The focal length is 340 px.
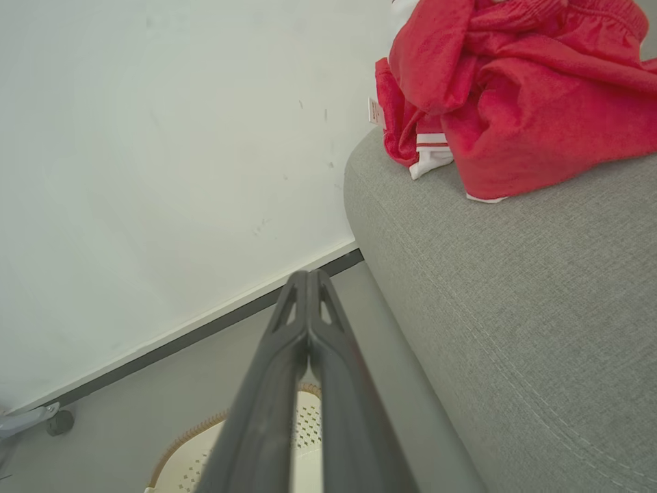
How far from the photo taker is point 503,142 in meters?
0.225

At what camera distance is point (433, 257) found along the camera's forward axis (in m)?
0.281

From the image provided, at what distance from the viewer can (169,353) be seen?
2.718 ft

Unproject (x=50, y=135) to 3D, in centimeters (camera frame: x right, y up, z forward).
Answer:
(-46.1, 18.5, 53.9)

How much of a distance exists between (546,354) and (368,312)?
502mm

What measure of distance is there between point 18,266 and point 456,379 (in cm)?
83.0

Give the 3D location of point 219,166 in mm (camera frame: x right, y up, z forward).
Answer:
(-201, 146, 617)

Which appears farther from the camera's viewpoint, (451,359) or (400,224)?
(400,224)

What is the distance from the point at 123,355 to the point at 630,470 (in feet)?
3.122

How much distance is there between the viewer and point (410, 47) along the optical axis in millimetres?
259

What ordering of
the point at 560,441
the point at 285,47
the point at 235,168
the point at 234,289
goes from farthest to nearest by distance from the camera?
the point at 234,289
the point at 235,168
the point at 285,47
the point at 560,441

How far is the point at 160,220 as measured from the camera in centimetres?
64.7

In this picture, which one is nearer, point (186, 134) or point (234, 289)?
point (186, 134)

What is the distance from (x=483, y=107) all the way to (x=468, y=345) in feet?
0.552

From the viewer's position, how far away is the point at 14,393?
801 mm

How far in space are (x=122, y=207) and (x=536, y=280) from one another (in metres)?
0.672

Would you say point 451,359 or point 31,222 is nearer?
point 451,359

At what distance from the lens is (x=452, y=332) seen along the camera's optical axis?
0.810ft

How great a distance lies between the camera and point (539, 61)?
0.736 ft

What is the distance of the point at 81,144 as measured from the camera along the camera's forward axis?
555mm

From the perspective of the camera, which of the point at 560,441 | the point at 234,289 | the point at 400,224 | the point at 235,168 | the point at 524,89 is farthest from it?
the point at 234,289

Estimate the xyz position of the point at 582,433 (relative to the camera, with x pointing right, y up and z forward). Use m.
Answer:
(0.128, -0.094, 0.157)

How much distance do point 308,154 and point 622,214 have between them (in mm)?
508
